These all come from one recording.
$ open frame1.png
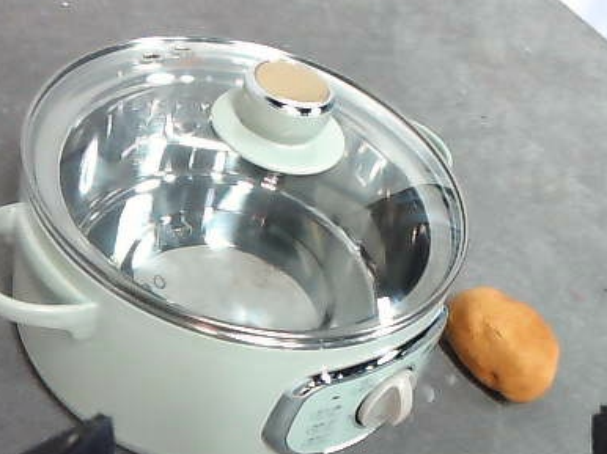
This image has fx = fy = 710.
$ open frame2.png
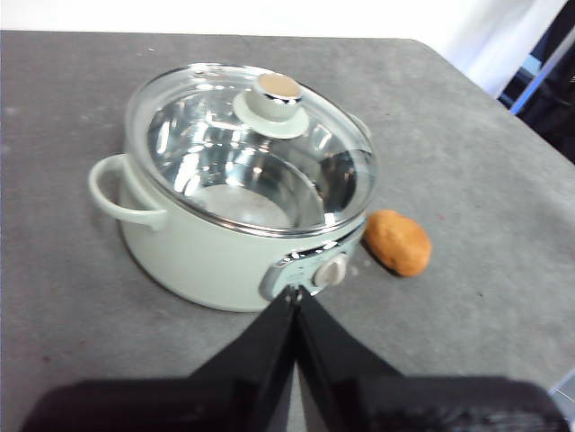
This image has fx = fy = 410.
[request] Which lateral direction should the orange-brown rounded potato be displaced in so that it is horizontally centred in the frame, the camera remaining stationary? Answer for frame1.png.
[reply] Left.
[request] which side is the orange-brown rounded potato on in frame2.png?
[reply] Right.
